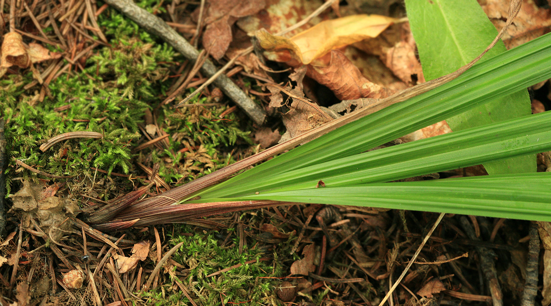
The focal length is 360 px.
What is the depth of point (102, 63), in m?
0.153
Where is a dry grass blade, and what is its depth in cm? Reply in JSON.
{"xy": [69, 137], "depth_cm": 13.4}
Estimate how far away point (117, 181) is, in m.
0.139
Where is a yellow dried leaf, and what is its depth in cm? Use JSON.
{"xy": [322, 38], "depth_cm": 16.8}
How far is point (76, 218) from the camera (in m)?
0.128
